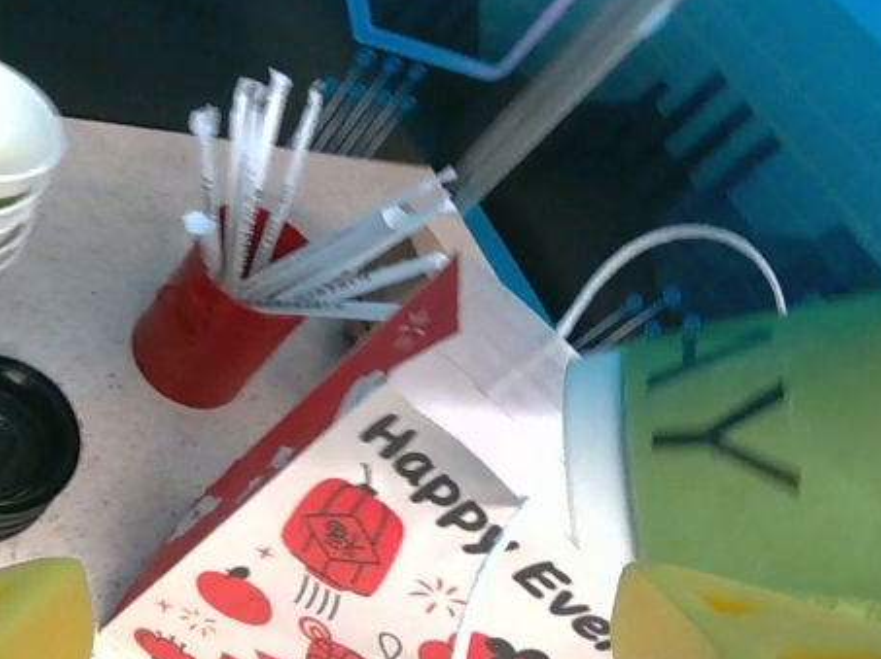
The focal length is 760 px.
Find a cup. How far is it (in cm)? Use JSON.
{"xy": [199, 341], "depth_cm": 48.2}
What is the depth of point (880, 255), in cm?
66.0
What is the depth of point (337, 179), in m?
0.816
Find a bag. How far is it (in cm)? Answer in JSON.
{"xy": [312, 595], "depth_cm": 32.6}
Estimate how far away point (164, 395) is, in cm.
52.8
